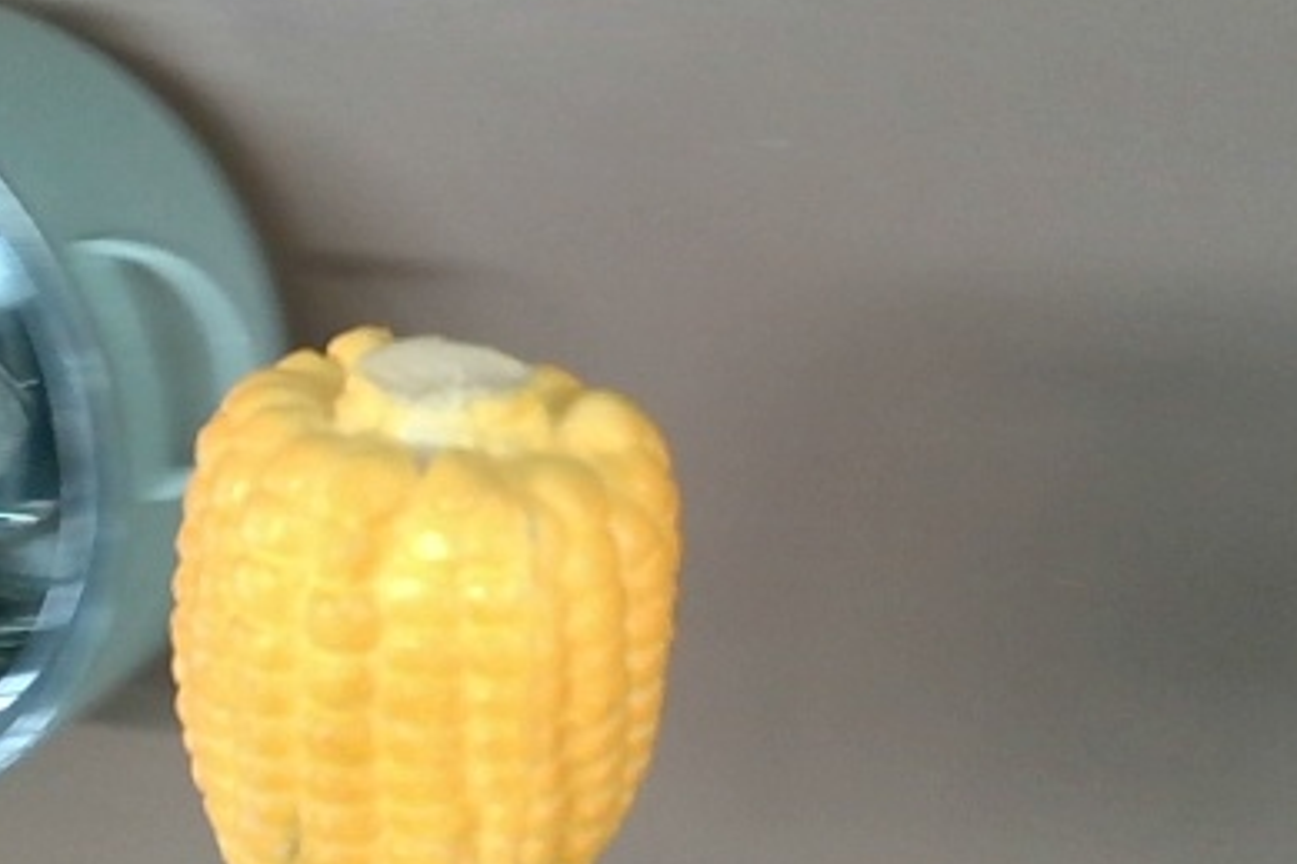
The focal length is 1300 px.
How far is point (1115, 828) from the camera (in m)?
0.441
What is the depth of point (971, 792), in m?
0.448
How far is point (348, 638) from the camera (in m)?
0.115
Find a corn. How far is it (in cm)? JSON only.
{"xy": [428, 525], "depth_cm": 11.5}
